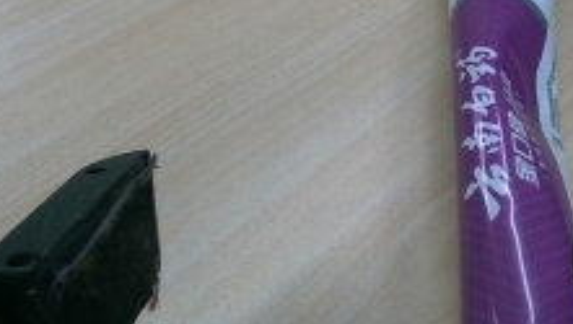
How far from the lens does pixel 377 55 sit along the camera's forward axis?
0.602 ft

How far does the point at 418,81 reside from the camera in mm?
178

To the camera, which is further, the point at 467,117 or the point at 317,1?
the point at 317,1

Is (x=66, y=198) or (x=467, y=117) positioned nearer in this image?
(x=66, y=198)

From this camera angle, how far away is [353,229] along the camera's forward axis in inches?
5.89

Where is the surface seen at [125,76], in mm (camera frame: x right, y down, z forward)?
(-49, -26, 174)

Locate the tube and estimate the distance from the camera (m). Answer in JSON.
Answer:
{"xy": [504, 151], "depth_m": 0.132}

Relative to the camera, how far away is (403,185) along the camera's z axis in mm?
158

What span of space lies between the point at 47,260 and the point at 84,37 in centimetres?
13.2

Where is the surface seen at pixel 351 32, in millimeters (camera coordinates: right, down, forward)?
(22, -44, 189)

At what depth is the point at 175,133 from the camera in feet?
0.535

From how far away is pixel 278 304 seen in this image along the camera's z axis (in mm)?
138

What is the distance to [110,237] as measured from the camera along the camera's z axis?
0.077 meters

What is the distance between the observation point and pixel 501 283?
117mm

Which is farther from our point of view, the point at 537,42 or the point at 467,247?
the point at 537,42

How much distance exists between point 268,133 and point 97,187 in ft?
0.282

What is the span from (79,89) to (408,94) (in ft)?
0.329
